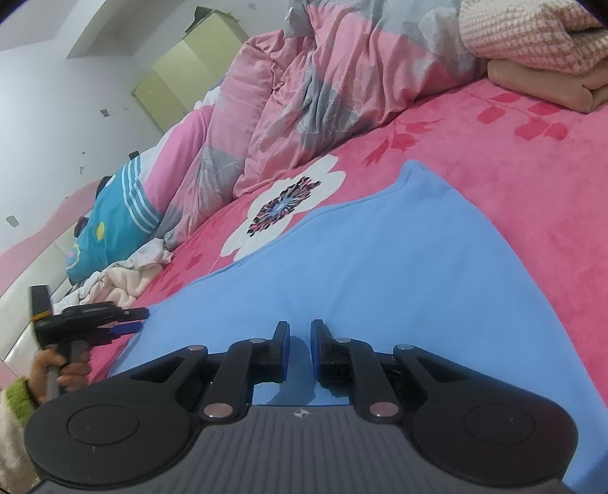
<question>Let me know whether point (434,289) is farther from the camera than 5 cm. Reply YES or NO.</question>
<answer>YES</answer>
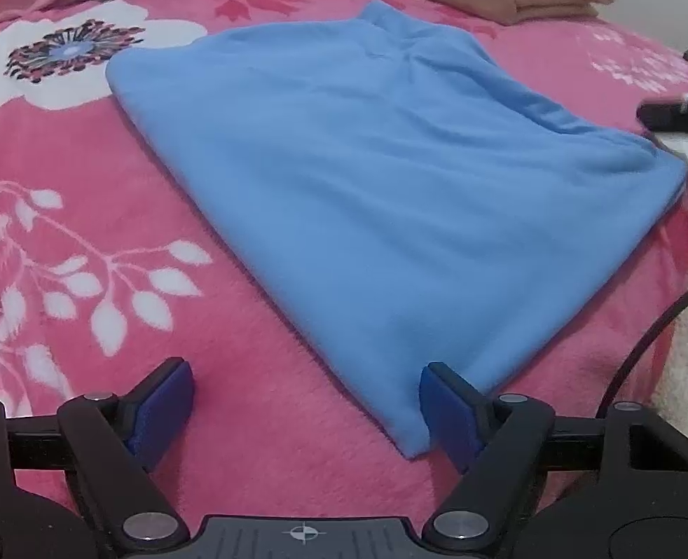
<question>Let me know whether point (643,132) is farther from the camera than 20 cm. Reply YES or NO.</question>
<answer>YES</answer>
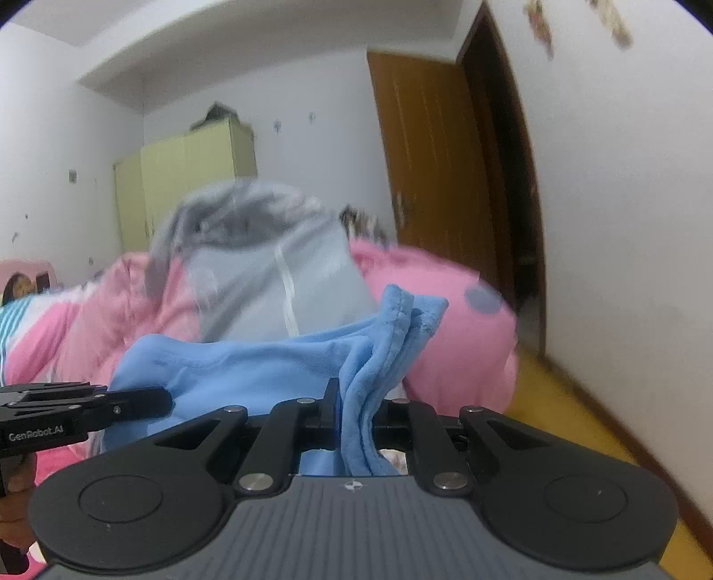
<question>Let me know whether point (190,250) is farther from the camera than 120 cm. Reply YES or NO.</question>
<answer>NO</answer>
